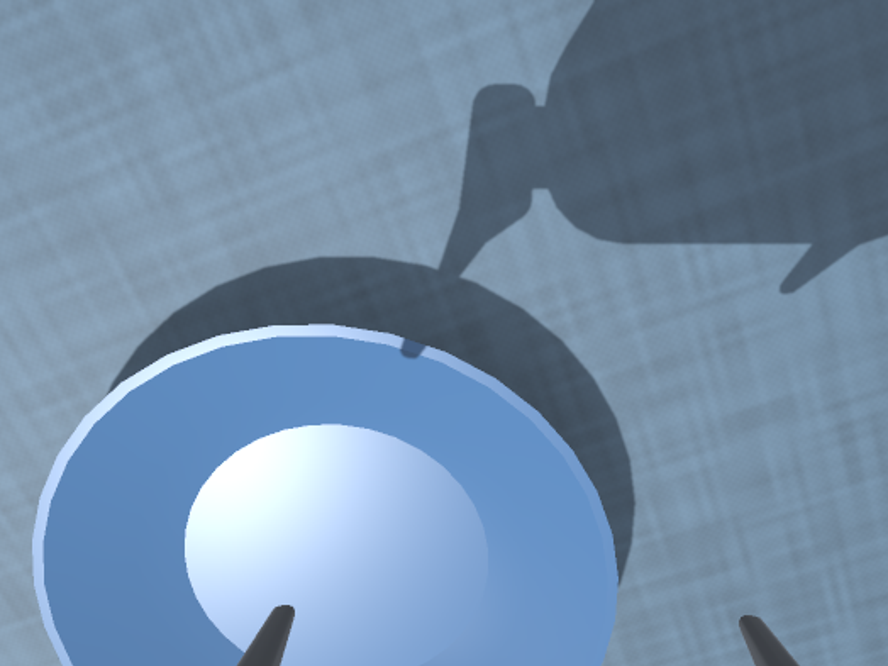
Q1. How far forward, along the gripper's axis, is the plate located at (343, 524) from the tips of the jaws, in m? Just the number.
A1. 0.085

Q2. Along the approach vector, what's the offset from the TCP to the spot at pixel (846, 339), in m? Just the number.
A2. 0.092

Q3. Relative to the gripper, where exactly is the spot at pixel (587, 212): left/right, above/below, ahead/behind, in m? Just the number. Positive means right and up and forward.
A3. [0.021, 0.064, 0.090]

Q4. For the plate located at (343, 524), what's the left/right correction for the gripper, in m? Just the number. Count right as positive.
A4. -0.048

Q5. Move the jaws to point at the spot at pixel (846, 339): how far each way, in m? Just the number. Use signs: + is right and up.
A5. [0.098, 0.029]

